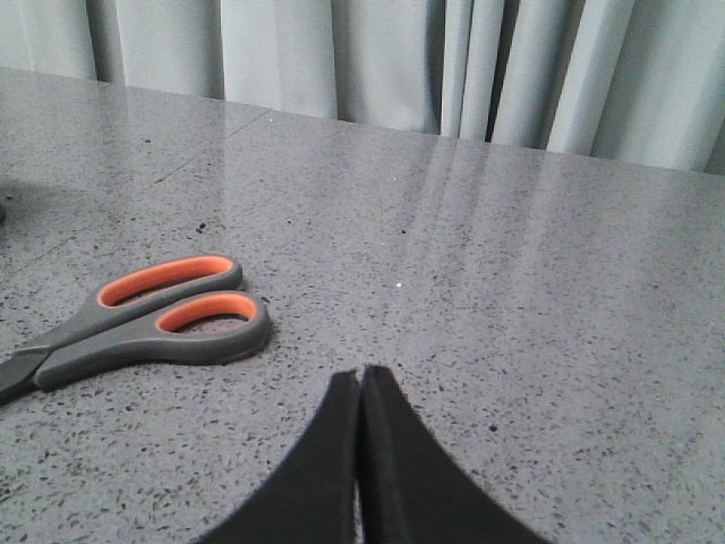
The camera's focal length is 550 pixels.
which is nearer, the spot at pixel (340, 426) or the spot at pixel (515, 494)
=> spot at pixel (340, 426)
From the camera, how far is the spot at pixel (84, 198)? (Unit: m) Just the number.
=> 0.360
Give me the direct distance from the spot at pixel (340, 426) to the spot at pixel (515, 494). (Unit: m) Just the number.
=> 0.129
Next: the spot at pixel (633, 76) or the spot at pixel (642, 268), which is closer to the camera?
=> spot at pixel (642, 268)
